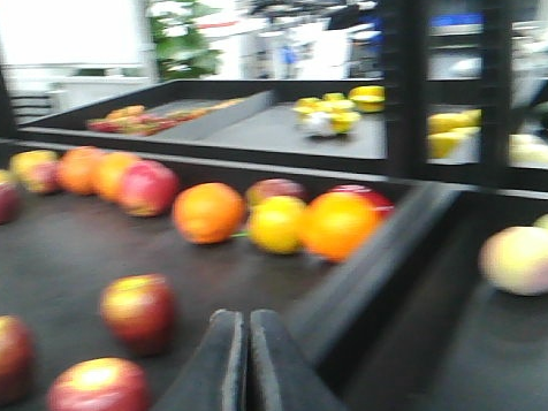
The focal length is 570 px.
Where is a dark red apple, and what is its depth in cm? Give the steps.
Position in the image: (149, 185)
Opposite edges: (135, 215), (160, 163)
Size in pixels = sqrt((160 - 135)^2 + (215 - 163)^2) = 58 px
True size ≈ 10.0 cm
Depth = focal length * true size / size in pixels = 570 * 10.0 / 58 = 98.3 cm
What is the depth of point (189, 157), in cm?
120.2
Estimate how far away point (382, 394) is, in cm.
51.5
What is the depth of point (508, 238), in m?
0.64
